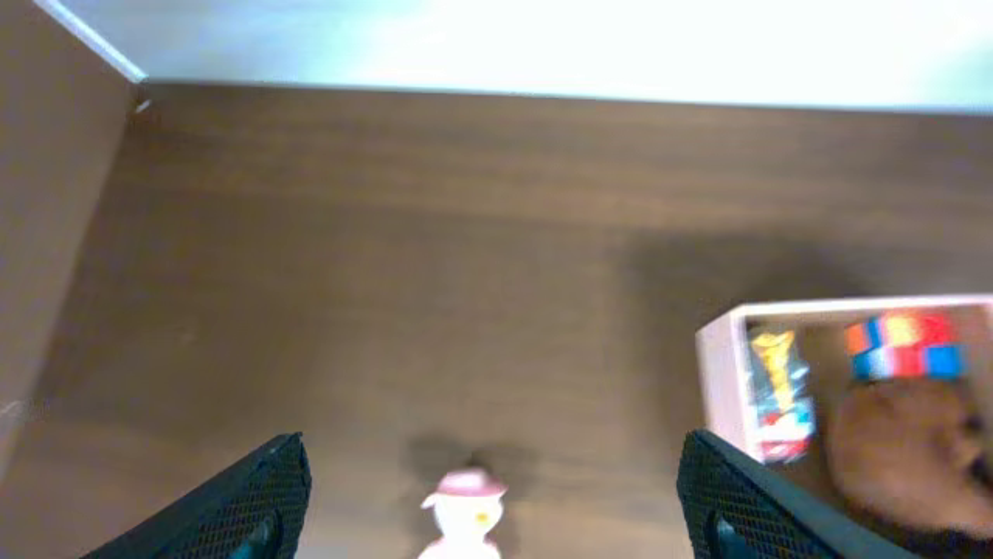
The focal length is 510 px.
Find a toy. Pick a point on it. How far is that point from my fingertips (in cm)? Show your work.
Where the fingertips would meet: pixel (493, 458), depth ≈ 9.5 cm
Toy: pixel (463, 499), depth ≈ 41.8 cm
Ahead = object depth - fingertip depth = 41.8 - 9.5 = 32.3 cm
Right of the fingertips ≈ -2.9 cm
Down from the fingertips ≈ 14.8 cm
Distance = sqrt(ahead^2 + right^2 + down^2) = sqrt(32.3^2 + (-2.9)^2 + 14.8^2) = 35.6 cm
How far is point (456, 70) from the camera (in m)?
0.56
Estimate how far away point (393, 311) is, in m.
0.52
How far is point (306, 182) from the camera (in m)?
0.57
